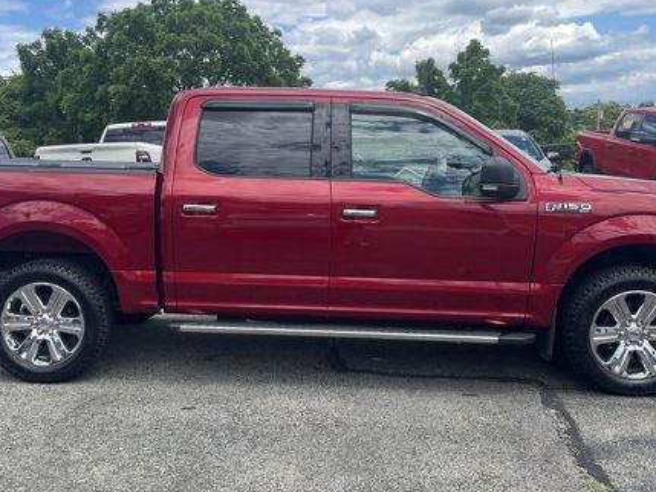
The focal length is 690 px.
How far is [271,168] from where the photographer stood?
4596mm

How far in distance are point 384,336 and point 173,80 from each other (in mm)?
27782

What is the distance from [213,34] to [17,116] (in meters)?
16.4

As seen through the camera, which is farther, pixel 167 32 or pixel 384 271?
pixel 167 32

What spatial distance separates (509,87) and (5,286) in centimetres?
3308

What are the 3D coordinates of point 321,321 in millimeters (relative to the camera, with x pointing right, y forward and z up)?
(-44, 4759, -522)

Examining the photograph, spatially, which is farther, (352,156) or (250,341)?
(250,341)

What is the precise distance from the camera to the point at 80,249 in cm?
473

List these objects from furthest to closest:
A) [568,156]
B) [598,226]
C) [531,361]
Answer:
[568,156] > [531,361] > [598,226]

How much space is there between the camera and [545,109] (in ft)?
128

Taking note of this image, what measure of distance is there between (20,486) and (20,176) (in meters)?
2.17

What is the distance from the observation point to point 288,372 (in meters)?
4.93

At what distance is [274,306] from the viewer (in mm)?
4629

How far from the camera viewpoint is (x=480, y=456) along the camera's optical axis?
371cm

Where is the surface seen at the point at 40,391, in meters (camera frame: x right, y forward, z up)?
(-1.90, 4.49, -0.96)

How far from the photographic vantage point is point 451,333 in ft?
14.8

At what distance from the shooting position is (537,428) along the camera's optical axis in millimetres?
4067

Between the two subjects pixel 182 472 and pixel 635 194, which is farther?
pixel 635 194

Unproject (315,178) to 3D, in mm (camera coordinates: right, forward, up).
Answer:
(-82, 4541, 451)

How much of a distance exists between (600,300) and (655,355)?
1.71ft

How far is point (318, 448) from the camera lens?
3738 millimetres

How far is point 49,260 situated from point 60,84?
35753mm

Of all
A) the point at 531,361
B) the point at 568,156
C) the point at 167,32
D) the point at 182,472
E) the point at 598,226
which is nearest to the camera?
the point at 182,472
